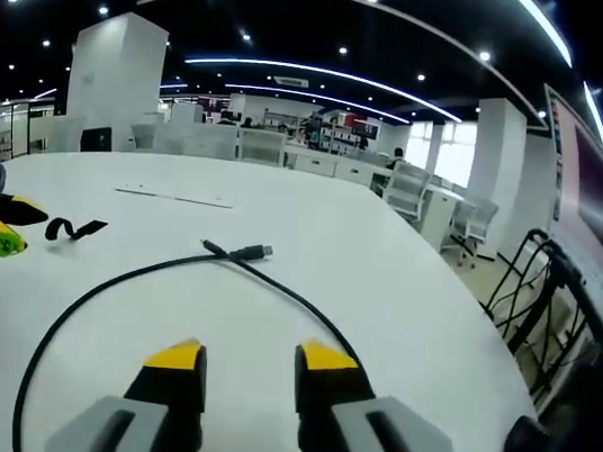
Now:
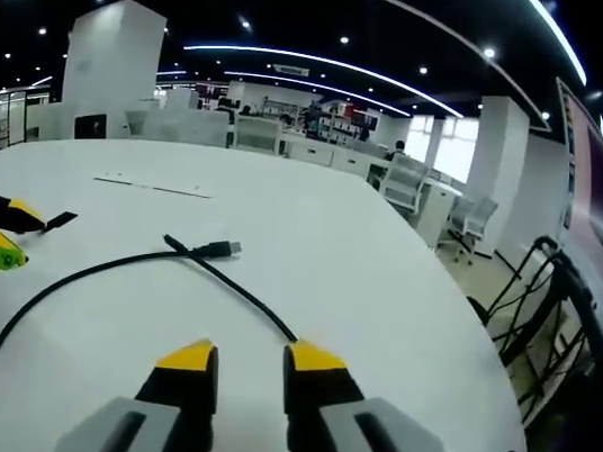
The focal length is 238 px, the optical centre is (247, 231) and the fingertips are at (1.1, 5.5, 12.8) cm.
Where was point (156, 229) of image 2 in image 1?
[190, 236]
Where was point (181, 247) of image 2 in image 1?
[220, 251]
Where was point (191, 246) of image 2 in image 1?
[228, 250]
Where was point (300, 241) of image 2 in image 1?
[322, 245]
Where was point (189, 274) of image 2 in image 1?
[228, 276]
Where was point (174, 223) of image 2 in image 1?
[205, 230]
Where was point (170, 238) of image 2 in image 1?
[209, 243]
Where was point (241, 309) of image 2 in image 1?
[281, 308]
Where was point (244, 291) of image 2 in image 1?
[284, 287]
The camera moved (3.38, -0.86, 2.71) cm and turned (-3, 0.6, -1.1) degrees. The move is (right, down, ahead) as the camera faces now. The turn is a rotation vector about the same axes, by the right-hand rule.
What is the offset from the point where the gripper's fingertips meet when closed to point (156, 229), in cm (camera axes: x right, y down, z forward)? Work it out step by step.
In image 1: (190, 236)
Lens distortion: too large to triangulate
Depth by eye ≈ 29.1 cm
Right of the camera ≈ -11.7 cm
Down from the camera ≈ -0.2 cm
Offset = (right, down, depth) − fingertips = (-11.7, -0.2, 29.1) − (1.1, 5.5, 12.8) = (-12.8, -5.7, 16.3) cm
Would the fingertips close on that exact spot? no
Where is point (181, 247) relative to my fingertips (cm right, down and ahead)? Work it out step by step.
In image 1: (220, 251)
Lens distortion: small
Without the rotation = (220, 251) rotated by (3, -0.6, 1.1) degrees = (217, 238)
Disparity in x = 217 − 181 = 36 px
Pixels from centre = 217 − 247 = -30 px
Depth = (focal length × move right − pixels from centre × move ahead) / disparity = (238 × 3.38 − (-30) × 2.71) / 36 = (804.44 − (-81.3)) / 36 = 885.74 / 36 = 24.6 cm
Right of the camera ≈ -7.0 cm
Down from the camera ≈ 1.8 cm
Offset = (right, down, depth) − fingertips = (-7.0, 1.8, 24.6) − (1.1, 5.5, 12.8) = (-8.1, -3.7, 11.8) cm
Would the fingertips close on that exact spot? no
